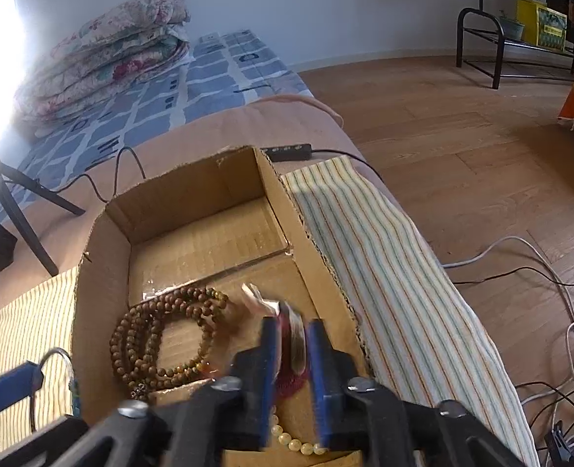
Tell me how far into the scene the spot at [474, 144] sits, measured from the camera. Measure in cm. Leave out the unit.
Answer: 83.7
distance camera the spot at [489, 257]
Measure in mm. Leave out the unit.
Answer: 568
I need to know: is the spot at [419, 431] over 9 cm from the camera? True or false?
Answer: False.
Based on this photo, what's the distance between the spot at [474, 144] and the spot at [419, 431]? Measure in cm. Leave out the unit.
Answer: 103.6
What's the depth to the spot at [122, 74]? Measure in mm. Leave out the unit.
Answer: 841
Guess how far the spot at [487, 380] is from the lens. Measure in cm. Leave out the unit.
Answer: 15.9
